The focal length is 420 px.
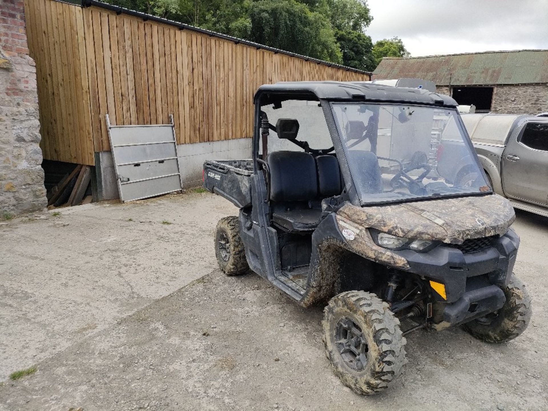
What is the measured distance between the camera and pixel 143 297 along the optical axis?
4.48 meters

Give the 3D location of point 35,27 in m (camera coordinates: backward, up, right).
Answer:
(-8.08, 3.45, -4.64)

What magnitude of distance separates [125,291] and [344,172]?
9.53 ft

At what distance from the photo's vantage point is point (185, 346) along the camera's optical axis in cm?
356

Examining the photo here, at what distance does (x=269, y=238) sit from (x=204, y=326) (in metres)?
1.03

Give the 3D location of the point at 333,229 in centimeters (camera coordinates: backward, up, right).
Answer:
(-309, -18, 44)

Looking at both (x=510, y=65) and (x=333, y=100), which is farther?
(x=510, y=65)

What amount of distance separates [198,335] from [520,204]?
21.4 ft

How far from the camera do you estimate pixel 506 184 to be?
778cm

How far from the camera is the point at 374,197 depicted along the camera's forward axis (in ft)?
10.0

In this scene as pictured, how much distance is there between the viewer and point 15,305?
4.16 meters

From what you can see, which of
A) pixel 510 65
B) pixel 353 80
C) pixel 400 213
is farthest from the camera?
pixel 510 65

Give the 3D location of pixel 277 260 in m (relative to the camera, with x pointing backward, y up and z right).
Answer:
(-4.04, -0.53, 0.04)

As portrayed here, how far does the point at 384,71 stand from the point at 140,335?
1126 inches

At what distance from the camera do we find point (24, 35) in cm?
684

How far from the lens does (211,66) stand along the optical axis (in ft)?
33.6

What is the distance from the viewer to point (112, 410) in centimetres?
280

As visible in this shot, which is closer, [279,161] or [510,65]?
[279,161]

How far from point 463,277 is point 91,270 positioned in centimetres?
424

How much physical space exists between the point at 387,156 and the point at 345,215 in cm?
68

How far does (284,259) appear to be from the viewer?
162 inches

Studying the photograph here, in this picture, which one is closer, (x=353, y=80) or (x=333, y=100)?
(x=333, y=100)

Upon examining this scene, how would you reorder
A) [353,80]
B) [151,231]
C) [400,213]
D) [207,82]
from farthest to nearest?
[353,80] → [207,82] → [151,231] → [400,213]
